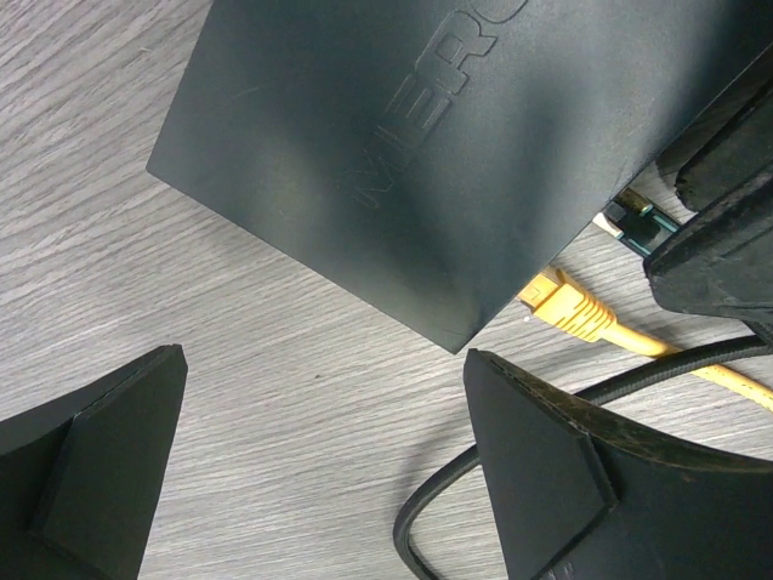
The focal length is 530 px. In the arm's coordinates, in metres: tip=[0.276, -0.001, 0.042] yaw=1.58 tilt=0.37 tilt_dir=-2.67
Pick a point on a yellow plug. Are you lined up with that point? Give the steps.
Yellow plug: pixel (558, 300)
Spot straight below the gripper: (339, 296)
Offset right in the picture ≈ 0.067 m
Offset up in the picture ≈ 0.012 m
Picture right, in the arm's axes = (cos(yaw), sin(yaw)) = (cos(1.58), sin(1.58)) = (-0.009, 1.000)
Picture up, in the arm's axes = (-sin(yaw), cos(yaw)) = (-1.000, -0.009)
Move = offset right · picture right + offset up · picture up = 0.067 · (-0.009, 1.000) + 0.012 · (-1.000, -0.009) = (-0.013, 0.067) m
Goal = tip + move = (0.276, -0.001) + (-0.013, 0.067) = (0.263, 0.066) m
Distance to move = √((-0.013)² + 0.067²) = 0.068 m
Lined up (within 0.02 m)? 0.068 ≥ 0.02, so no
